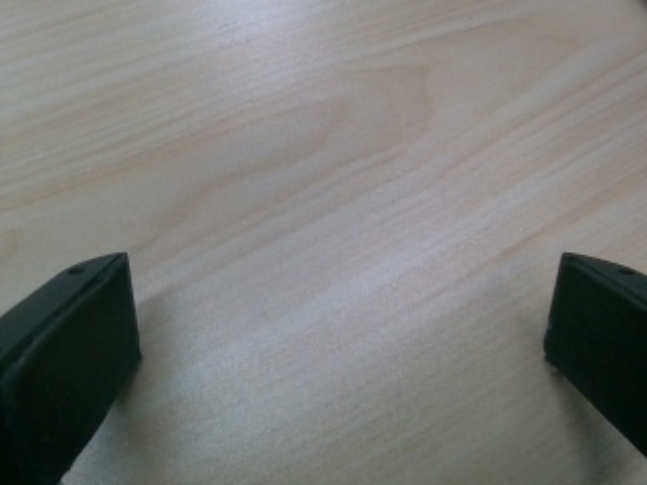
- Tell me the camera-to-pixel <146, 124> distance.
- 126 millimeters
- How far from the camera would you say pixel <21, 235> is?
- 108 millimeters
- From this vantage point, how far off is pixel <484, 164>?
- 124 millimeters
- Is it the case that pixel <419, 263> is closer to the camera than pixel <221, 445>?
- nope
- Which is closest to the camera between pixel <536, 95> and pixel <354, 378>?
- pixel <354, 378>
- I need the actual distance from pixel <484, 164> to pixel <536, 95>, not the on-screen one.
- 33 millimeters
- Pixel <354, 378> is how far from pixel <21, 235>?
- 91 millimeters
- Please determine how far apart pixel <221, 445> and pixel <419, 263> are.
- 61 millimeters
